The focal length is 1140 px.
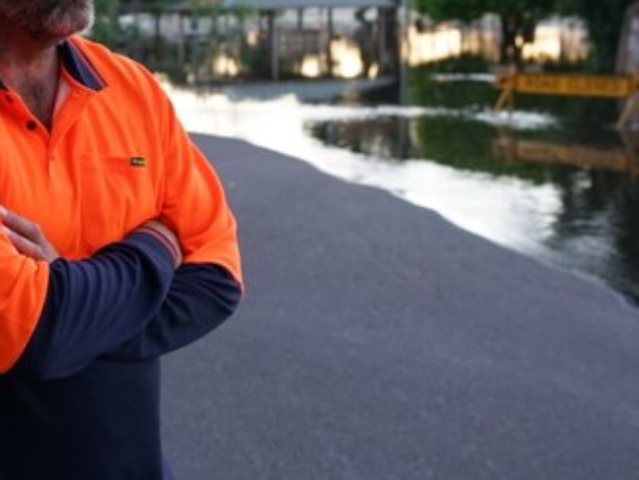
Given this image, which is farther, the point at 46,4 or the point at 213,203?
the point at 213,203

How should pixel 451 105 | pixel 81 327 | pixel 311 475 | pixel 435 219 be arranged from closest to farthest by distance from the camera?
pixel 81 327
pixel 311 475
pixel 435 219
pixel 451 105

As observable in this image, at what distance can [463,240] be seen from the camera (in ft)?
30.8

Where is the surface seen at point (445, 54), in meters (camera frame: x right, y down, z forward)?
(5.79, -8.67, 53.64)

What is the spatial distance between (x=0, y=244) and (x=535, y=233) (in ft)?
30.4

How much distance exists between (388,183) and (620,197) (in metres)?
2.48

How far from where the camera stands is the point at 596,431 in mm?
5257

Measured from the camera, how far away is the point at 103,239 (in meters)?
1.94

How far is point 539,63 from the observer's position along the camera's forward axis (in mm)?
43935

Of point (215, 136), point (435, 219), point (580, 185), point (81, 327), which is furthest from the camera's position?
point (215, 136)

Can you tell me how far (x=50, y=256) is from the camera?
1759mm

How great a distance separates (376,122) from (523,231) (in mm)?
10327

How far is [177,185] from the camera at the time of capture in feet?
6.92

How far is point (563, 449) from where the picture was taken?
5011mm

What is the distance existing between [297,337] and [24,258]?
479 cm

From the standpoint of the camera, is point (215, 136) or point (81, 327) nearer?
point (81, 327)

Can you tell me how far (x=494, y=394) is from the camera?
566cm

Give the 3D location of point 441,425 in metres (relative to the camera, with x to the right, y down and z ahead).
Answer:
(0.52, 0.81, 5.21)

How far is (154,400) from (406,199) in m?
9.48

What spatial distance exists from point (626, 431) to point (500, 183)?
8.36m

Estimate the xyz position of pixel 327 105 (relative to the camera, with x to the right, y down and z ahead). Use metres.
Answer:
(0.16, -2.96, 25.06)

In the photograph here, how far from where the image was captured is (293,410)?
530 centimetres

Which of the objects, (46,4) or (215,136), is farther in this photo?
(215,136)
